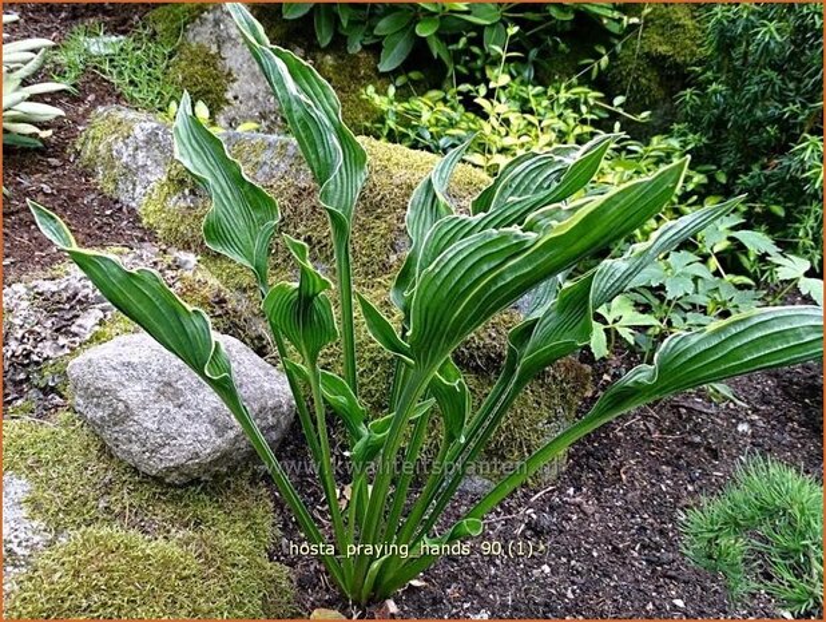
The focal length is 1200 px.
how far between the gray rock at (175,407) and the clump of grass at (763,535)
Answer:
19.5 inches
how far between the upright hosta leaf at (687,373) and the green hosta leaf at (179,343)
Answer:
13.9 inches
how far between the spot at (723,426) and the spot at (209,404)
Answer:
21.5 inches
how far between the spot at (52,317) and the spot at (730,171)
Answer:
31.5 inches
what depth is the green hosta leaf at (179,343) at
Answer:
33.3 inches
